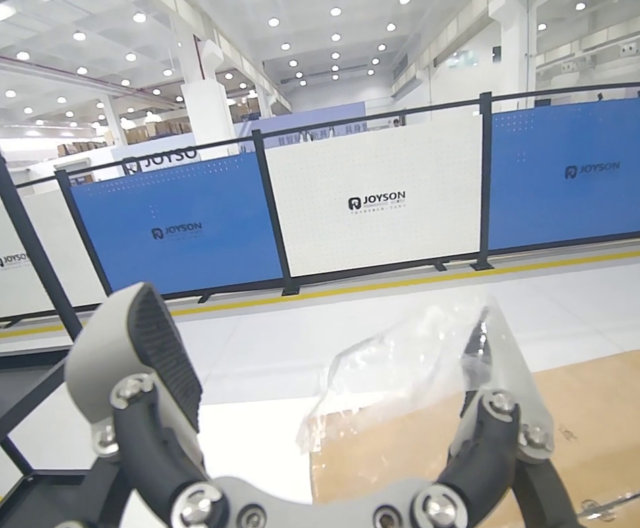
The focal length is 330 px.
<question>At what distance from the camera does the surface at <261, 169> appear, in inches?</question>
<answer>91.2 inches</answer>
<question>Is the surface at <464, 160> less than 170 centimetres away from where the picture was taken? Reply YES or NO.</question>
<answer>NO</answer>
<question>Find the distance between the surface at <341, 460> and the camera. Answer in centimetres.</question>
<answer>21.1 centimetres</answer>
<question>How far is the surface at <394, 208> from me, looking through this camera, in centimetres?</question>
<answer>240.3 centimetres</answer>
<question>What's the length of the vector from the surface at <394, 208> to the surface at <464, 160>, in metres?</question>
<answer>0.558 metres</answer>
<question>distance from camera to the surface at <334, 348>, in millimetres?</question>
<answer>1780 millimetres</answer>
